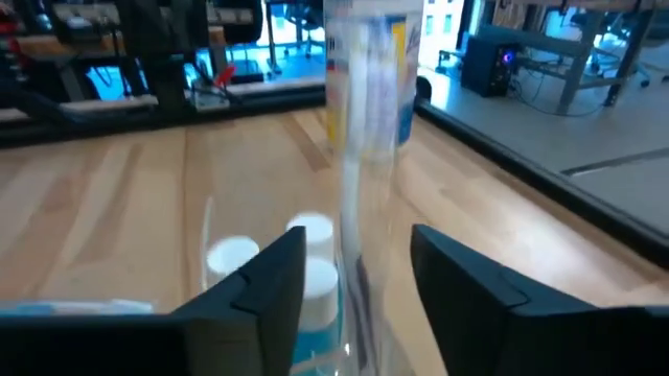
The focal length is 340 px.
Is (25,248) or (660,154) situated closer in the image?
(25,248)

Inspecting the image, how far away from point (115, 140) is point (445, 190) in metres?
0.436

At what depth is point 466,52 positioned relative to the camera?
3.114 meters

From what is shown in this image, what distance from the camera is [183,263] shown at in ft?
0.889

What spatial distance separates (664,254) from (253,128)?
1.501 ft

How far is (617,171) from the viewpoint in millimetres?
1975

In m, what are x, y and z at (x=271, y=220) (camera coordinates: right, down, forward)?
(-0.057, 0.034, 0.315)

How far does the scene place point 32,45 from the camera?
1165mm

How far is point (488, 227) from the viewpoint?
30.4cm

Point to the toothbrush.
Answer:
(360, 157)

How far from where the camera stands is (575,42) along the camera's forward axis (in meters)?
2.568

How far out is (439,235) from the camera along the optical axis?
97mm

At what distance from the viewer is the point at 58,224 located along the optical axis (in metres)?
0.312

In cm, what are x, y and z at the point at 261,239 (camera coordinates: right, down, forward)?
(-6.1, 4.8, 29.5)

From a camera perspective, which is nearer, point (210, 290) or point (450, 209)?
point (210, 290)

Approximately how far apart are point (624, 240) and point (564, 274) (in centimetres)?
7.6

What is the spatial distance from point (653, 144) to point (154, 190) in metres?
3.006

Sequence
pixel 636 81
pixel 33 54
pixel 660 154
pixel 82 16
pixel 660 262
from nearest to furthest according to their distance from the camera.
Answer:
pixel 660 262, pixel 82 16, pixel 33 54, pixel 660 154, pixel 636 81
